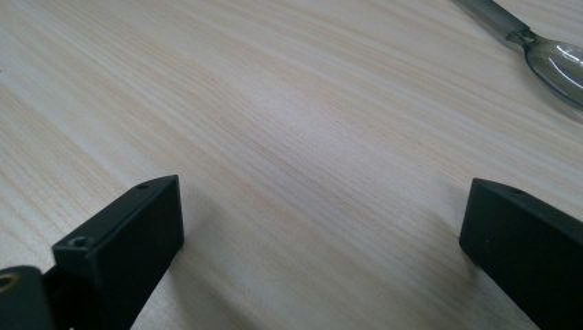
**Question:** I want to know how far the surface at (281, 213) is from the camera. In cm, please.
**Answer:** around 10.2cm

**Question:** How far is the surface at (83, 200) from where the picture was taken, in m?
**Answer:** around 0.104m

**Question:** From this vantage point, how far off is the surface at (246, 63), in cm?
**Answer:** around 13.4cm

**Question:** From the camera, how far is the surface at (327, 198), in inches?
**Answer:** around 4.1in

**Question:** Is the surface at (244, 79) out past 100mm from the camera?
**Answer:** yes

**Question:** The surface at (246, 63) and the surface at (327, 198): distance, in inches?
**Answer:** around 2.8in

